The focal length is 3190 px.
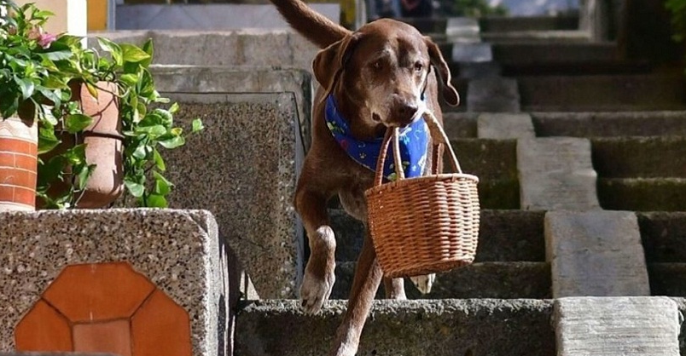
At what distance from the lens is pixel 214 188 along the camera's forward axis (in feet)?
33.9

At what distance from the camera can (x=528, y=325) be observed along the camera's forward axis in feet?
27.2

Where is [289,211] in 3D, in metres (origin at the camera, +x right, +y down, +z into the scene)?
(-0.17, 0.11, 10.16)

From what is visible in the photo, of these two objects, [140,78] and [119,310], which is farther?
[140,78]

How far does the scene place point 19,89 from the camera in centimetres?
797

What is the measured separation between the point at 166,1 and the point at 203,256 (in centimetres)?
965

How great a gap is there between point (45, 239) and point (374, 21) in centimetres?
155

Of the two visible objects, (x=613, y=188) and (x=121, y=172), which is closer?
(x=121, y=172)

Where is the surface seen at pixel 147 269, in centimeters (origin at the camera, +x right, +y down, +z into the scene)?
(-46, 21, 742)

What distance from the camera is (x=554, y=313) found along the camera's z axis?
8238 mm

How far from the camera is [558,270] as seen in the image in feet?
32.7

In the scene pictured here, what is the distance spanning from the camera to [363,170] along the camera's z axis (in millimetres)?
8672

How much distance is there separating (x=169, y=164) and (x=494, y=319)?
2.33 meters

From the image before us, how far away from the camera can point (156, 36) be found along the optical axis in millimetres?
13026

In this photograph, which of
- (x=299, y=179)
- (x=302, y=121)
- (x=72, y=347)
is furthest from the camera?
(x=302, y=121)

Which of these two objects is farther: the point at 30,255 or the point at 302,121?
the point at 302,121

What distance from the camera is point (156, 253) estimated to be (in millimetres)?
7440

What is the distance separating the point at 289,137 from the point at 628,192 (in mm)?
1881

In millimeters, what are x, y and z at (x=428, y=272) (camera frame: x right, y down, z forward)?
(207, 228, 7713)

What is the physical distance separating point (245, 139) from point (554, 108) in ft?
16.6

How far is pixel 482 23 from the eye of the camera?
22.2 metres

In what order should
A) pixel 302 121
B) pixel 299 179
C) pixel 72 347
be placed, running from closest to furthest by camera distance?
pixel 72 347 < pixel 299 179 < pixel 302 121

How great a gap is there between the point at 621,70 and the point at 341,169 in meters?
7.63
